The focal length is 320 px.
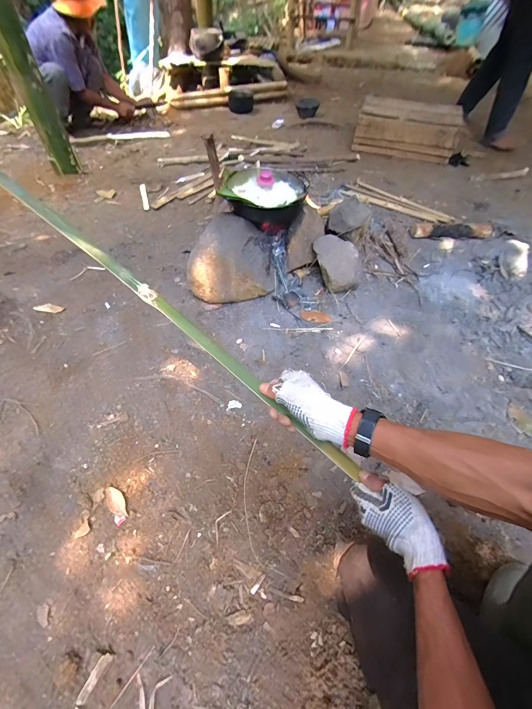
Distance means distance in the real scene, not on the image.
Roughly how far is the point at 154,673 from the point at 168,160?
2234mm

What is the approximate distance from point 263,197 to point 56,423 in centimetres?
89.1

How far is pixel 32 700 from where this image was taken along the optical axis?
0.528 m

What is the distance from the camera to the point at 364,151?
2.108 meters

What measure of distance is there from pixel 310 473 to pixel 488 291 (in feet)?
3.426

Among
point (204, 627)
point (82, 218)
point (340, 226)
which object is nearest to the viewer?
point (204, 627)

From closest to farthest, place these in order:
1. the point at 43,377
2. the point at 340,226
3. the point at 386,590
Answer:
the point at 386,590
the point at 43,377
the point at 340,226

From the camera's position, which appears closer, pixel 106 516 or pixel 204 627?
pixel 204 627

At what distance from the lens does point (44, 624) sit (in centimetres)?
58.9

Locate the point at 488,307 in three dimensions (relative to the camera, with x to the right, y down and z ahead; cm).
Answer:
(80.8, -17.2, 117.3)

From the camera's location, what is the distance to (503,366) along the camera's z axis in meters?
1.016

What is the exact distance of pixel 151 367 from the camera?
93.4 centimetres

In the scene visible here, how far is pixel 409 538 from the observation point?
1.355 feet

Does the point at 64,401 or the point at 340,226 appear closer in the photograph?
the point at 64,401

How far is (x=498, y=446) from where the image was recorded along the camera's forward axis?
0.338 meters

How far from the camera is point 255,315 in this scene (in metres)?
1.104

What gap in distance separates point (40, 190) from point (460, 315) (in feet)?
6.789

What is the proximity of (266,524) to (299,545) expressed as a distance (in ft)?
0.252

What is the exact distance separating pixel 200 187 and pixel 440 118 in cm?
171.1

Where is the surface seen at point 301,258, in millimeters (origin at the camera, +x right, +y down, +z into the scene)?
(128, -351, 1175)

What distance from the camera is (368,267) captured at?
128.6 centimetres

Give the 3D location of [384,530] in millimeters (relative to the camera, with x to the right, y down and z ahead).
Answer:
(159, 236, 433)

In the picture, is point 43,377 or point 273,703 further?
point 43,377
